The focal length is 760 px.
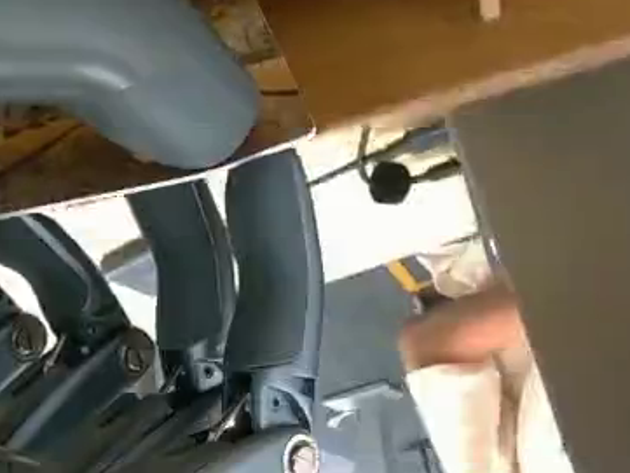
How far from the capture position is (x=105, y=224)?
0.422 m

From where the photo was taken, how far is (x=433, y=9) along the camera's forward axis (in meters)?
0.164

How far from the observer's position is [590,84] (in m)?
0.314

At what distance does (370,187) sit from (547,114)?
0.123m

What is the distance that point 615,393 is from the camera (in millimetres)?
234

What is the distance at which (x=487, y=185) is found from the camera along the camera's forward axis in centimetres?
29.9

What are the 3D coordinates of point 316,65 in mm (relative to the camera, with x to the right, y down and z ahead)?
(0, -36, 164)

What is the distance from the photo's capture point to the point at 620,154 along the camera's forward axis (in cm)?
28.8

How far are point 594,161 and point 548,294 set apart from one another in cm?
5.9

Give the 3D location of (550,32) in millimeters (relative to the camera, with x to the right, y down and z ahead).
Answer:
(45, -39, 154)

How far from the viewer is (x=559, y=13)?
15.6 centimetres

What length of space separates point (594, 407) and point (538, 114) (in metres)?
0.127

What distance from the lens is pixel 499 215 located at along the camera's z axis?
28.8 cm
